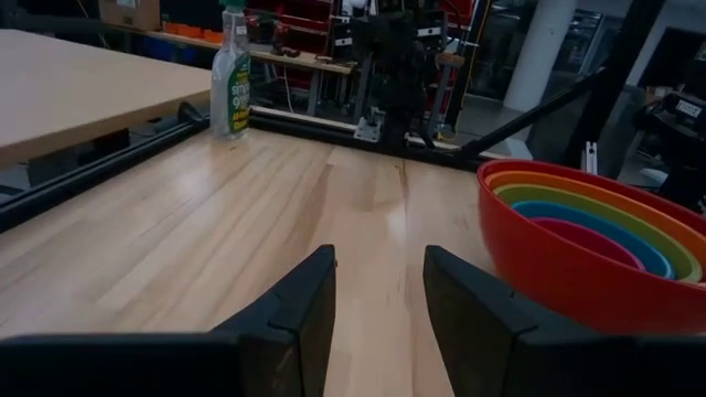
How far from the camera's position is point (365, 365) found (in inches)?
10.78

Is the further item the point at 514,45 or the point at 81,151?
the point at 514,45

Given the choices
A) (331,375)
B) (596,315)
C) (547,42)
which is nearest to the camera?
(331,375)

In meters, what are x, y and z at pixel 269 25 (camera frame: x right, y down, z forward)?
(-0.738, -1.507, 3.041)

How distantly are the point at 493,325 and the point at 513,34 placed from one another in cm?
524.3

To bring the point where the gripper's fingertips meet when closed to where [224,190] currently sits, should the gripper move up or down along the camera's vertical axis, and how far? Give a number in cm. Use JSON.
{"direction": "up", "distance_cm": 3.5}

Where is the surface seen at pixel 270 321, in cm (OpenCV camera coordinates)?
(-1.5, 2.0, 6.1)

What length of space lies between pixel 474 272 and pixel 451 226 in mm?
431

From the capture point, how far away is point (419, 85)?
0.666 metres

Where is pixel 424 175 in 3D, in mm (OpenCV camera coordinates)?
(129, -49, 675)

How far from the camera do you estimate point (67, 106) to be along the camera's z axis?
0.563m

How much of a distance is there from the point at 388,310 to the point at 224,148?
43.1 cm

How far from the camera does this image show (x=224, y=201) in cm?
45.7

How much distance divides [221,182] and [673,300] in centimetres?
49.9

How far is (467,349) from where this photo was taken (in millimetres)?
78

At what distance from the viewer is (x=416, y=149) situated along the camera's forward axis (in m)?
0.740

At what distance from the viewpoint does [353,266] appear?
38.2 centimetres

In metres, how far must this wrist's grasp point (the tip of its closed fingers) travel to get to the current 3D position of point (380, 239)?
0.332

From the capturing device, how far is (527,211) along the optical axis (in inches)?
17.73

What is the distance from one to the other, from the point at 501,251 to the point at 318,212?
23.1cm

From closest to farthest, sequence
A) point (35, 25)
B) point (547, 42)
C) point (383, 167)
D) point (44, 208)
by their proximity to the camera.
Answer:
point (44, 208) → point (383, 167) → point (35, 25) → point (547, 42)

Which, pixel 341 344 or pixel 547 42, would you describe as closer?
pixel 341 344

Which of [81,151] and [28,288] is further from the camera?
[81,151]

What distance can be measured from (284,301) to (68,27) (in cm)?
399.9

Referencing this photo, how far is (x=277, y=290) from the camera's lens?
7.4 centimetres

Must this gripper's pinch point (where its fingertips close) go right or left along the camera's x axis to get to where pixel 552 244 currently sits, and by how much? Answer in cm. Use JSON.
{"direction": "right", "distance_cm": 15.6}

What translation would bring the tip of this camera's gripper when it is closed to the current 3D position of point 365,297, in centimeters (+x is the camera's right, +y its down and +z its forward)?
(-0.1, 7.2, 23.3)
